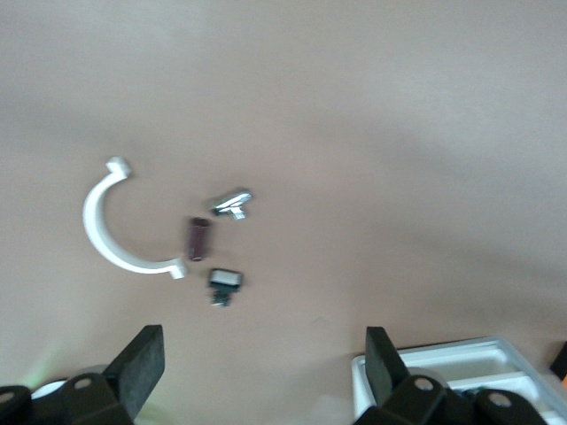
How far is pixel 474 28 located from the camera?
434 mm

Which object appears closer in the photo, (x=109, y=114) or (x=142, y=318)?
(x=109, y=114)

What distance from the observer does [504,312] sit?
0.62m

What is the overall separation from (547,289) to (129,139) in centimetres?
72.9

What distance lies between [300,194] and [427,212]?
0.20m

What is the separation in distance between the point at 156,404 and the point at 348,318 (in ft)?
1.35

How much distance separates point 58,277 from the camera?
1.784 ft

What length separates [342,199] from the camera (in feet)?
1.69

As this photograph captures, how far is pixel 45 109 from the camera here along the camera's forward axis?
447 millimetres

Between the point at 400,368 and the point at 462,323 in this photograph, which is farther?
the point at 462,323

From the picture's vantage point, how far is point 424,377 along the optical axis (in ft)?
0.36

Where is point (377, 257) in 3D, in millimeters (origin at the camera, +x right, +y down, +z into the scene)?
(149, 67, 558)

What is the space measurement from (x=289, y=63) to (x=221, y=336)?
45.7cm

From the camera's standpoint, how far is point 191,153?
0.48 meters

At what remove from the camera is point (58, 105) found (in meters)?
0.45

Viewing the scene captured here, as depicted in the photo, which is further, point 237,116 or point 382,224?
point 382,224

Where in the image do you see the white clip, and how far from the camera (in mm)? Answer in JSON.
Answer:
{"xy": [95, 226], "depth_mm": 498}

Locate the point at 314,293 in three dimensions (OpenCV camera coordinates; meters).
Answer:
(0.048, 0.130, 0.578)
